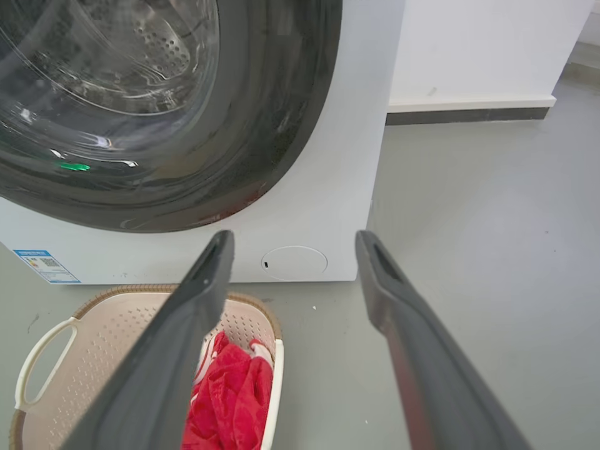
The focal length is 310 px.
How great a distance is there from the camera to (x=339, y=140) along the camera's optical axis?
0.354 meters

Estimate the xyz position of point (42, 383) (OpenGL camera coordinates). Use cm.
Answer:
(-43.7, -26.9, -49.0)

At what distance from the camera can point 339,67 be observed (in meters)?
0.291

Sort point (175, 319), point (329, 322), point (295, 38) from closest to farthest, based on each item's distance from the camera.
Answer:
point (175, 319)
point (295, 38)
point (329, 322)

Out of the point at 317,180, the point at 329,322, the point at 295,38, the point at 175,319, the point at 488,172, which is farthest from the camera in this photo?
the point at 488,172

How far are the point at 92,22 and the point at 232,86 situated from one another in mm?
172

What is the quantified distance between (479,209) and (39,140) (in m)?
0.818

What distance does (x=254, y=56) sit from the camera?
258mm

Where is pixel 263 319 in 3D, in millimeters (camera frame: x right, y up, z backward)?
(-52, -132, -430)

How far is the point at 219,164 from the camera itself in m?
0.338

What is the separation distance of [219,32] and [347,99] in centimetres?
13.6

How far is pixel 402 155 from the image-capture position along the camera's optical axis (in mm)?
879

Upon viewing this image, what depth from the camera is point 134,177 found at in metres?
0.363

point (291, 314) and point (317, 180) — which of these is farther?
point (291, 314)

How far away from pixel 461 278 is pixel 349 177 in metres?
0.364

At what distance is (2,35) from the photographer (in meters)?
0.296

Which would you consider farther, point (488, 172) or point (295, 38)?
point (488, 172)

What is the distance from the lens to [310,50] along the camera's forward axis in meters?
0.241

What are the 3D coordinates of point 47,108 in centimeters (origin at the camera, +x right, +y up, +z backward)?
(-29.7, 13.7, -34.1)

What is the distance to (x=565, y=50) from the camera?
80.3 centimetres

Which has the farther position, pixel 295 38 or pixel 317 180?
pixel 317 180

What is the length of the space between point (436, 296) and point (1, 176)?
68.7 cm

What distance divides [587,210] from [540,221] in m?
0.128
